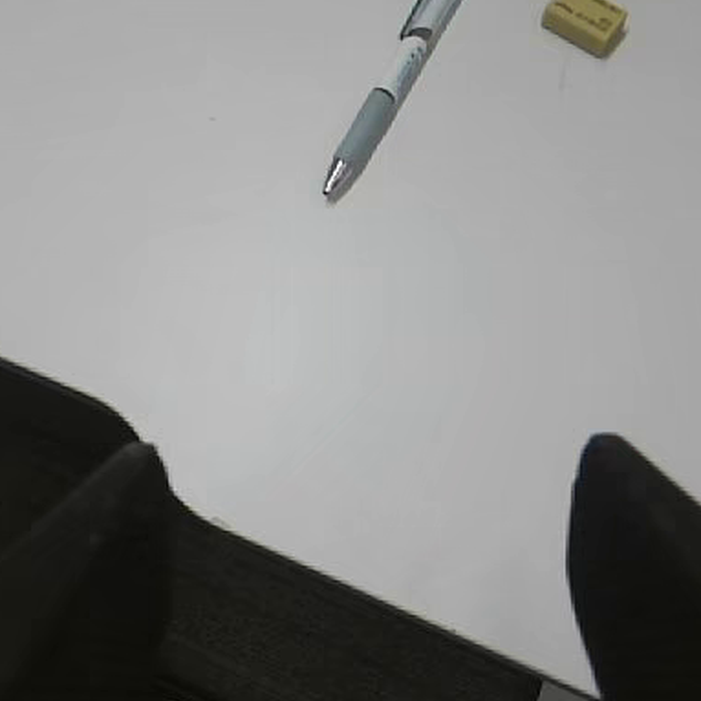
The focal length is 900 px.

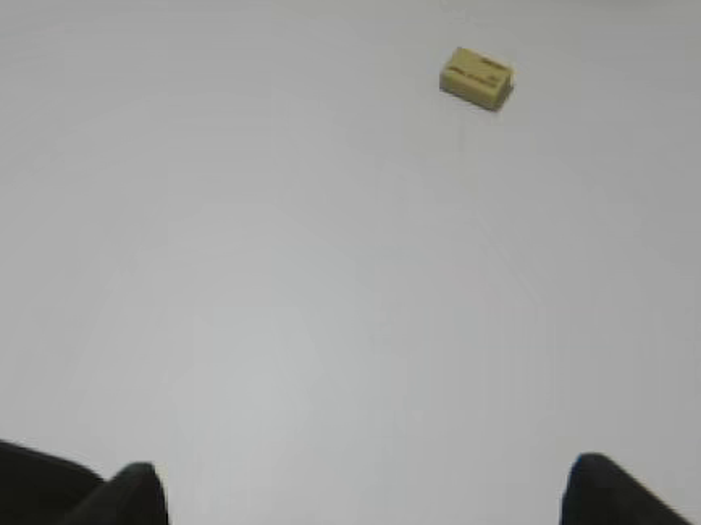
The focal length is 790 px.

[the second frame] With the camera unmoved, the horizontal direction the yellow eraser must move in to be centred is left.
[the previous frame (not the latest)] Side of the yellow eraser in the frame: right.
